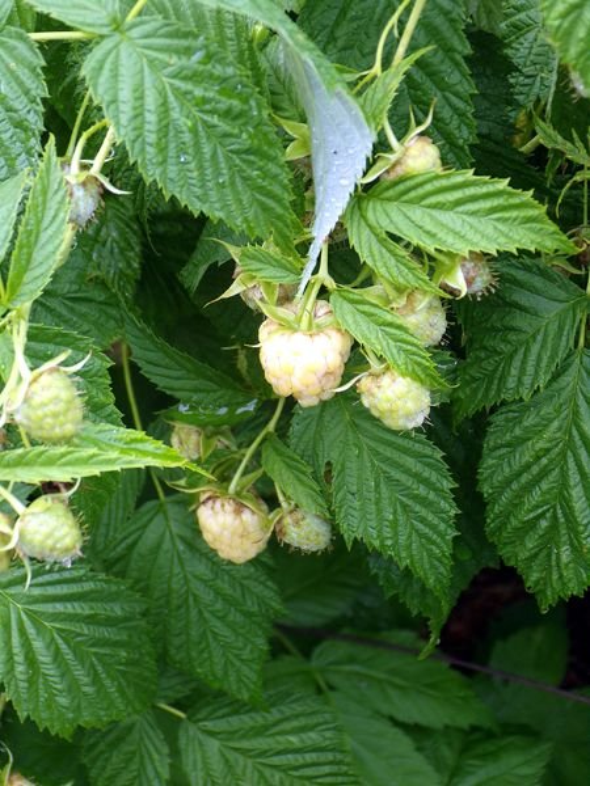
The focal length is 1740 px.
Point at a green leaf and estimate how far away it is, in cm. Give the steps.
Position in the image: (202, 127)
Edges: (113, 36), (286, 232)
Size in the image = √((286 - 113)² + (232 - 36)²) = 261 px
True size ≈ 6.1 cm
Distance = focal length · true size / size in the image = 1740 · 6.1 / 261 = 40.7 cm
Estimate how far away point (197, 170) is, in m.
0.41
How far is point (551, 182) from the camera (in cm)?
48.8
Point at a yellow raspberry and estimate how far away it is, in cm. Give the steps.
Position in the image: (304, 358)
Edges: (260, 356), (346, 359)
Size in the image = √((346 - 260)² + (359 - 356)²) = 86 px
True size ≈ 2.0 cm
Distance = focal length · true size / size in the image = 1740 · 2.0 / 86 = 40.5 cm
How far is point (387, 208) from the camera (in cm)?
41.0
